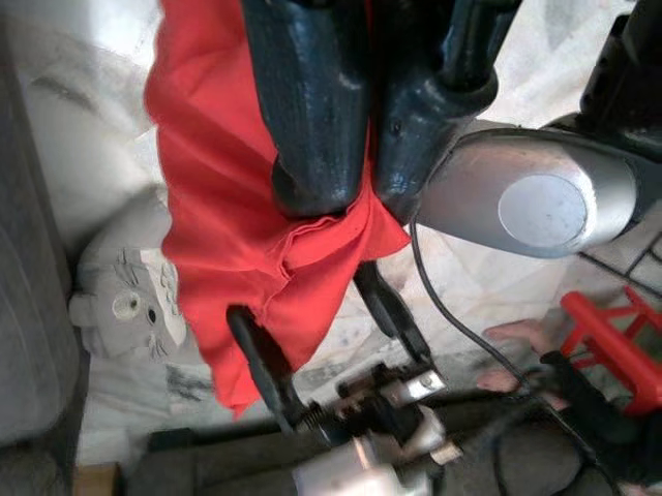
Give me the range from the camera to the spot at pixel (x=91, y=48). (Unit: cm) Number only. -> 68.8
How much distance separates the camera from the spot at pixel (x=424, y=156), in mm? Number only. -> 65
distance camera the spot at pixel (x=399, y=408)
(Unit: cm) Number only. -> 20.0
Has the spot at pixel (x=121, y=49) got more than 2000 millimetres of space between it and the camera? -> No
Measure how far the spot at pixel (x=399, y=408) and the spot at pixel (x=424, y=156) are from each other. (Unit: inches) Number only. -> 6.5
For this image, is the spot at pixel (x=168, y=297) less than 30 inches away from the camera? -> No
